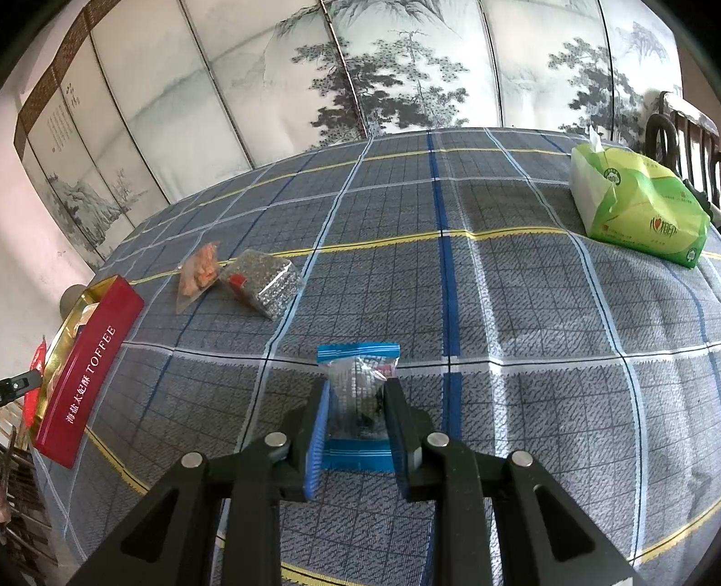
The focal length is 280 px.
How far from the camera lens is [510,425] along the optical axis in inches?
3.94

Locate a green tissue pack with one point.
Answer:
(634,211)

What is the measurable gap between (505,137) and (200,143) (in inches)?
44.17

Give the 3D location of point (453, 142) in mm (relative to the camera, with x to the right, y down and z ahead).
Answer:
(142, -232, 367)

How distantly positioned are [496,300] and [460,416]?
2.89 inches

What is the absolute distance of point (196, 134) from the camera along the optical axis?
2.895 feet

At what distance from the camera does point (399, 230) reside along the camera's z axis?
22.4 centimetres

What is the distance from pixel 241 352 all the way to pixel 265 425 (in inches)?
2.32

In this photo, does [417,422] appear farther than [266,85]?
No

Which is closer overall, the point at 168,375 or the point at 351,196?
the point at 168,375

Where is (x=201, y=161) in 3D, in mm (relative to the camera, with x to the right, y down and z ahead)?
(-679, -583, 976)

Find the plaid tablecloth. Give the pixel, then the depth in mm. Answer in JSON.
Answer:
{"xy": [520, 316], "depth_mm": 138}

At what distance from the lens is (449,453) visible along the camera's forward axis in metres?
0.068

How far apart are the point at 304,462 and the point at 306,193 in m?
0.325

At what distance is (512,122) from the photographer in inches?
29.92

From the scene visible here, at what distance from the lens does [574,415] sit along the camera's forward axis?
0.091 m

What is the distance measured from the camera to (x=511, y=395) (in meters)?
0.109

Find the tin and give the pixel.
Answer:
(94,334)

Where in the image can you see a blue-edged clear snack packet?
(358,389)

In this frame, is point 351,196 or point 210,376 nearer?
point 210,376

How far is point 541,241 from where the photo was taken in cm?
17.5

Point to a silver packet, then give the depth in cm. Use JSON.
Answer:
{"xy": [263, 280], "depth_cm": 18.0}

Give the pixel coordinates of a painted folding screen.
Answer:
(361,66)
